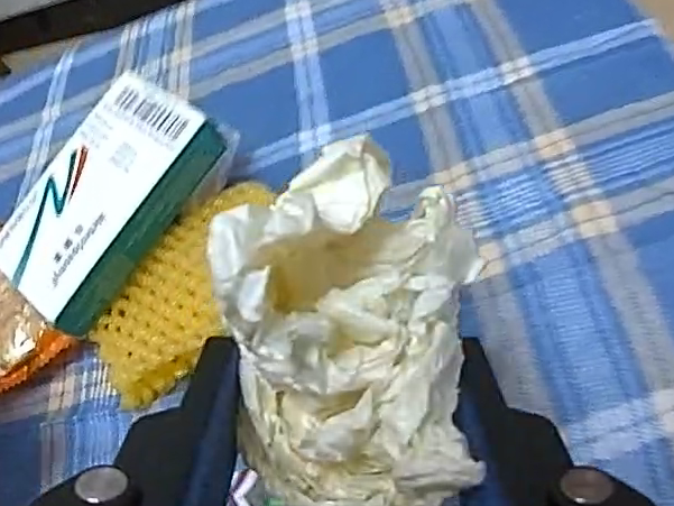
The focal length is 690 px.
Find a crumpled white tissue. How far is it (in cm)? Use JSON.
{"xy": [354, 347], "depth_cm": 10.6}
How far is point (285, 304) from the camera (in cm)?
10.8
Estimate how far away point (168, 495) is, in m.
0.077
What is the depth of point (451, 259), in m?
0.116
